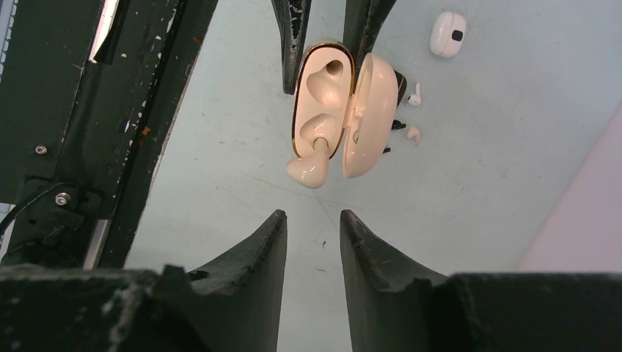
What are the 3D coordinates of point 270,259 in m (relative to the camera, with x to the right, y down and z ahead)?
(-0.013, 0.026, 0.098)

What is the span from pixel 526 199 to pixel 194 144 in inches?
23.43

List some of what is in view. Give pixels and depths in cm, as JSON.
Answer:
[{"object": "white bud", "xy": [414, 97], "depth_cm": 43.3}, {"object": "shut white case", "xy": [447, 32], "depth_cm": 40.1}, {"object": "loose cream bud", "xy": [414, 133], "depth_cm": 45.4}]

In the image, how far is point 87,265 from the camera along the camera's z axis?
378mm

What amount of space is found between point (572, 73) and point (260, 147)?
53.5cm

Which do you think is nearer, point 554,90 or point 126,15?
point 126,15

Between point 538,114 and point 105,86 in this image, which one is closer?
point 105,86

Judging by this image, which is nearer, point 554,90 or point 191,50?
point 191,50

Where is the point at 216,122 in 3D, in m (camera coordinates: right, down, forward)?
(-0.114, -0.064, 0.372)

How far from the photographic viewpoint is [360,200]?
0.476 m

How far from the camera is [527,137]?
0.543m

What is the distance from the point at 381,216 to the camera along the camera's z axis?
49.9cm

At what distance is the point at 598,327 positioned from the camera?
0.030m

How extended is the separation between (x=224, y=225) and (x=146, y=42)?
0.232 metres

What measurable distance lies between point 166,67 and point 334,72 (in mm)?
282

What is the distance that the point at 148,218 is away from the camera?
1.266 feet

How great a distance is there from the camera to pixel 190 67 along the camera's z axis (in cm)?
34.9

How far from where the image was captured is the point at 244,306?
2.58 inches
